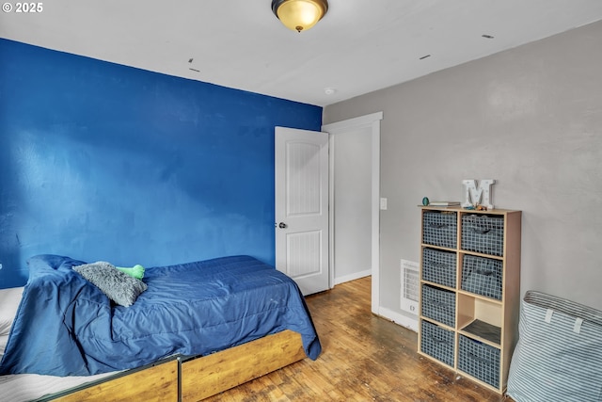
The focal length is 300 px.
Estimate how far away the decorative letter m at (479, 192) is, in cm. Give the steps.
Opposite edges: (462, 182), (495, 182)
Physical span ≈ 26.3 cm
Span in the image = 495 − 462 = 33 px
Depth = focal length × physical span / span in the image = 300 × 26.3 / 33 = 239.1 cm
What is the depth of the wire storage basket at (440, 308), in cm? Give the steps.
Opposite edges: (422, 285), (454, 326)
Physical span ≈ 41.4 cm
Span in the image = √((454 − 422)² + (326 − 285)²) = 52 px
Depth = focal length × physical span / span in the image = 300 × 41.4 / 52 = 238.8 cm
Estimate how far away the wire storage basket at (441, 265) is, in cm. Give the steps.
Opposite edges: (439, 250), (439, 284)
Physical span ≈ 27.1 cm
Span in the image = 284 − 250 = 34 px
Depth = focal length × physical span / span in the image = 300 × 27.1 / 34 = 239.1 cm
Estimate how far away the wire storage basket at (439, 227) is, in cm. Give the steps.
Opposite edges: (440, 211), (440, 246)
Physical span ≈ 27.6 cm
Span in the image = 246 − 211 = 35 px
Depth = focal length × physical span / span in the image = 300 × 27.6 / 35 = 236.6 cm
